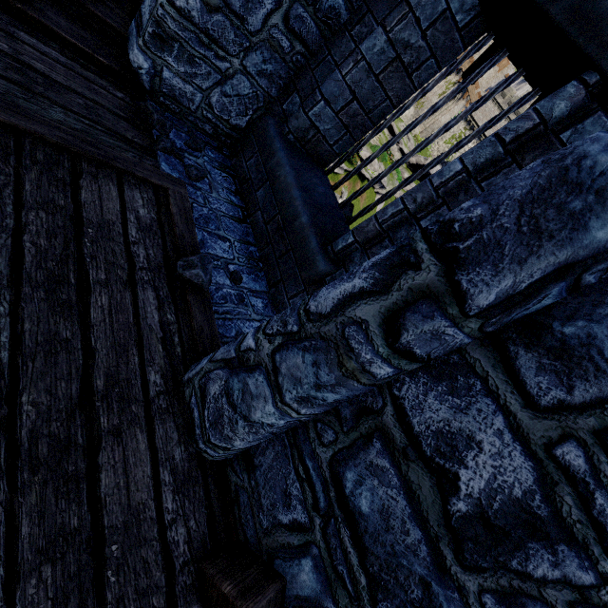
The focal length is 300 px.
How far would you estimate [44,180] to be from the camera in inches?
72.6

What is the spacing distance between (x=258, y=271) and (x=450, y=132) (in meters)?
54.2

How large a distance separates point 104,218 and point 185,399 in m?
1.32

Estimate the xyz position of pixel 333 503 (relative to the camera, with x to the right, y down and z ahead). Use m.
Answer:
(0.14, 0.93, 1.42)

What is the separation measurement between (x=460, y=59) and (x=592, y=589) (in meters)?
3.43

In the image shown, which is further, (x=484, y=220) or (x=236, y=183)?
(x=236, y=183)

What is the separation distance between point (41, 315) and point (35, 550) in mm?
1004

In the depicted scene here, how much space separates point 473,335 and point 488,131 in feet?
176

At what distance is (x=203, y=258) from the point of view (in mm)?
2311

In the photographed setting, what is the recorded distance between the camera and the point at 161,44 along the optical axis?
268 cm

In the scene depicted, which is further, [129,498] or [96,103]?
[96,103]

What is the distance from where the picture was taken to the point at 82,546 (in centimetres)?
128

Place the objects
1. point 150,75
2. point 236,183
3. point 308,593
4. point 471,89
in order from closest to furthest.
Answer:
point 308,593 < point 150,75 < point 236,183 < point 471,89

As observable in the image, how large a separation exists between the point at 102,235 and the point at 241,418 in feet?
4.94

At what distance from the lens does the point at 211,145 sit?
11.8ft

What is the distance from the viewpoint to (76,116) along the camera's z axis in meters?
2.34

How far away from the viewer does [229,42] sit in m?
2.80

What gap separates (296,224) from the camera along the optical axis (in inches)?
109

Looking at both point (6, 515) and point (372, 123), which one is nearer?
point (6, 515)

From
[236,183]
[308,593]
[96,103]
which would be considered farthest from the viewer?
[236,183]

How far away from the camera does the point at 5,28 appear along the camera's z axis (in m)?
2.21

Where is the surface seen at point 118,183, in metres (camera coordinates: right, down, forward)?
(-1.39, -0.90, 2.27)

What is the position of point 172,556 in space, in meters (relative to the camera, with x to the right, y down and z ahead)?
(-0.65, 1.25, 1.51)
